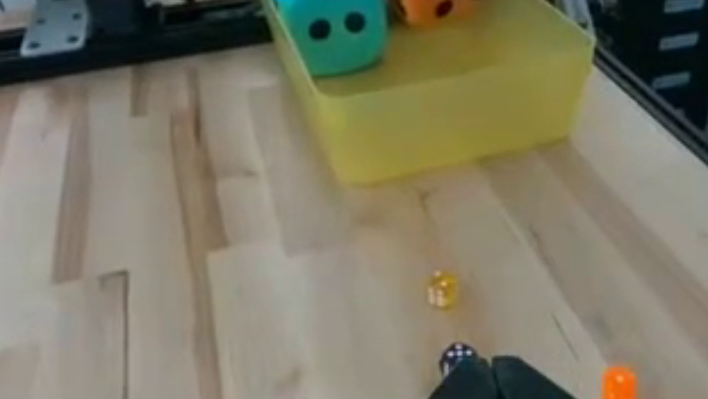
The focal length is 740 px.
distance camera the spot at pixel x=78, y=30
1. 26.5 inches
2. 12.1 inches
1
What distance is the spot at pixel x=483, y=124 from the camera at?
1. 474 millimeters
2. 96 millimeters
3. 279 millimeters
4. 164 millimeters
1
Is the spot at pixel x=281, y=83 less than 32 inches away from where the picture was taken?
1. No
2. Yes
2
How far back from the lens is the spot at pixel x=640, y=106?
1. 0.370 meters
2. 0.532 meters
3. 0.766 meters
2
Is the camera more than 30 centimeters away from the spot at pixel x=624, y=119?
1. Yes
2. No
1
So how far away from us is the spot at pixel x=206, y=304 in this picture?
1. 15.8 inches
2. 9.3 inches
1
